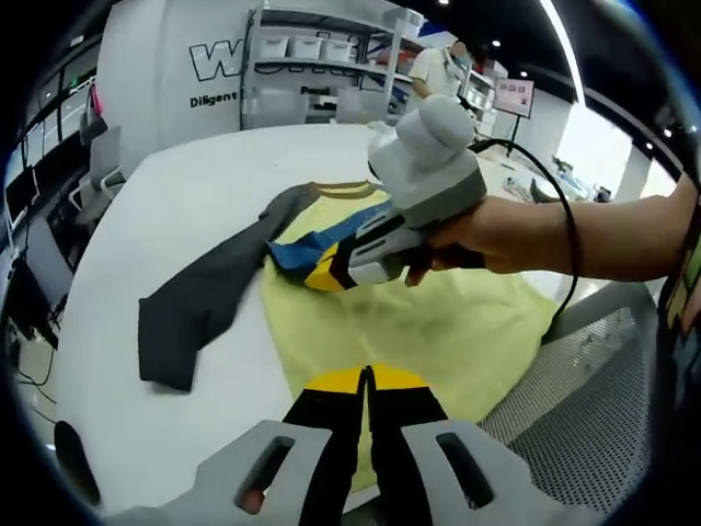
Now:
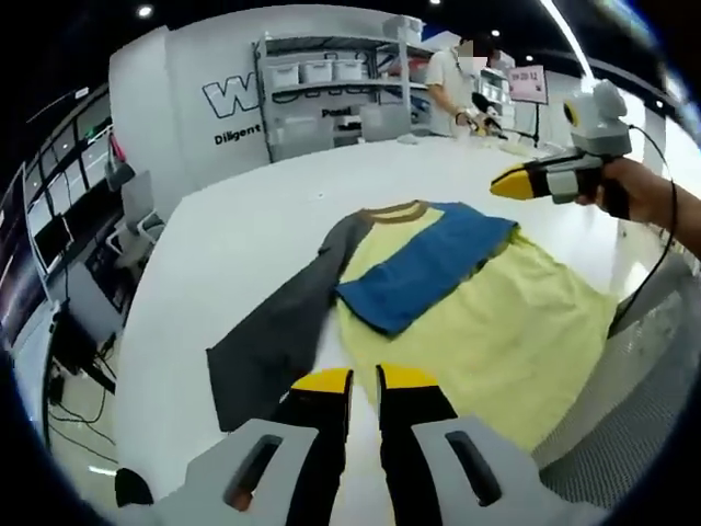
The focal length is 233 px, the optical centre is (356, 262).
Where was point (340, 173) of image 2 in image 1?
[300, 147]
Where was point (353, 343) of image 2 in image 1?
[274, 304]
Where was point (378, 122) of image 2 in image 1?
[355, 106]
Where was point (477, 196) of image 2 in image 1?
hidden
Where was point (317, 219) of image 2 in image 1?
[266, 187]
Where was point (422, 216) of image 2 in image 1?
[369, 196]
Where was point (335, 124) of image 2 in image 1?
[311, 102]
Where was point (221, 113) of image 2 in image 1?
[202, 76]
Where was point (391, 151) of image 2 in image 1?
[358, 134]
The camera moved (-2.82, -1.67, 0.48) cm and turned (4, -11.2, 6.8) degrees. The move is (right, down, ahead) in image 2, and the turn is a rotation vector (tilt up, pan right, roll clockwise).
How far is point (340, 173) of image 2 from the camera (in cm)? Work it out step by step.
In image 1: (300, 147)
Lens distortion: too large to triangulate
Depth by eye ≈ 68.6 cm
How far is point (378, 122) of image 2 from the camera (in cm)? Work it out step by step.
In image 1: (355, 106)
Lens distortion: too large to triangulate
Depth by eye ≈ 208.1 cm
